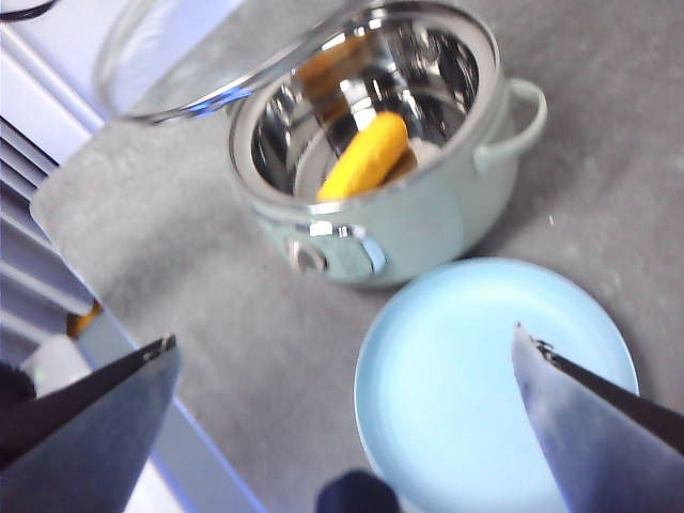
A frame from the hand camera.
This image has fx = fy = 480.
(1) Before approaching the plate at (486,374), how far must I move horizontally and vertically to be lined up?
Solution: Right: 4.2 inches; down: 5.9 inches
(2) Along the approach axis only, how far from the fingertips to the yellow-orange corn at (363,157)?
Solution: 12.4 inches
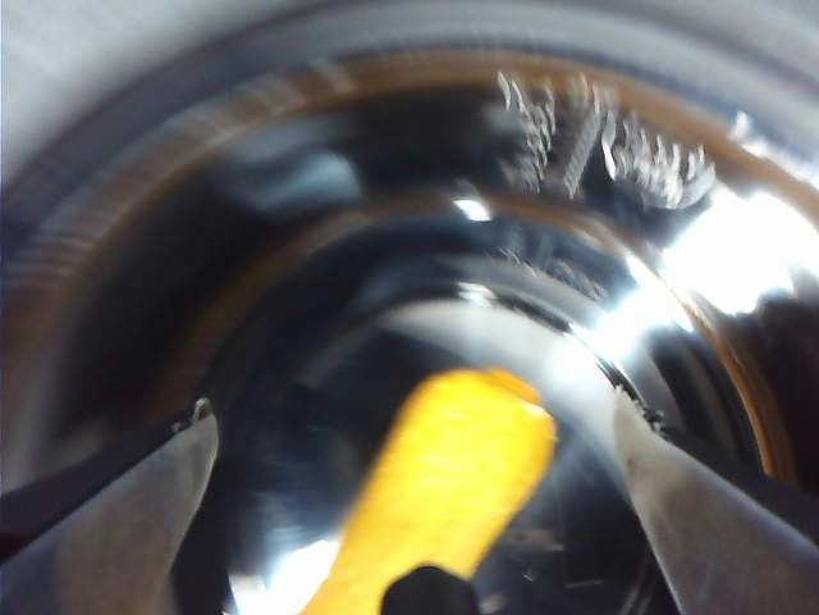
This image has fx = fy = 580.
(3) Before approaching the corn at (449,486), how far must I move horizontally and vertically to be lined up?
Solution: Right: 0.3 inches; down: 0.9 inches
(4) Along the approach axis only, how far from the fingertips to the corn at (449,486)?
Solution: 0.2 inches
